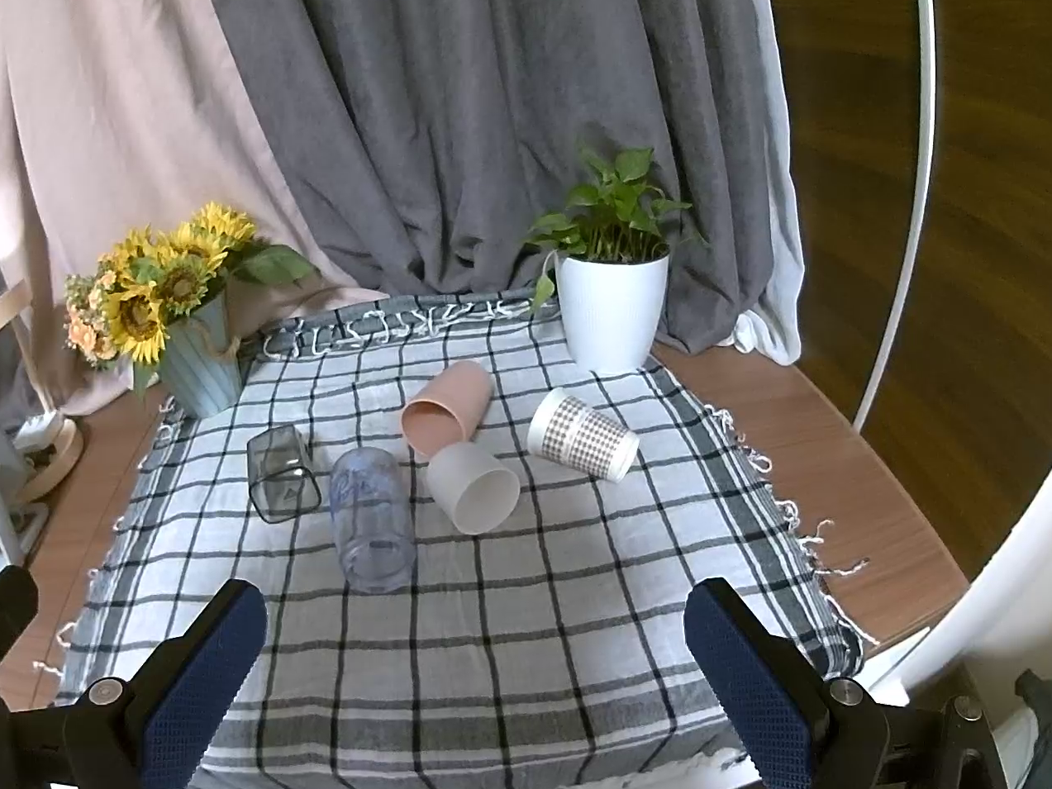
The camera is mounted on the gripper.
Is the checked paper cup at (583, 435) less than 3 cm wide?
no
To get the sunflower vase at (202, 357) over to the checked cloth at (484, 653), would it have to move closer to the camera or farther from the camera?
closer
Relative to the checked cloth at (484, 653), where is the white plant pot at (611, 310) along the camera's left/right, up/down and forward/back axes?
right 15.0 cm, up 30.8 cm, forward 19.8 cm
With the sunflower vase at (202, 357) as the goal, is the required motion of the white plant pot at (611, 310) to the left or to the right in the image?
left
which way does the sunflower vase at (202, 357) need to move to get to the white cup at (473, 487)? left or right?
right
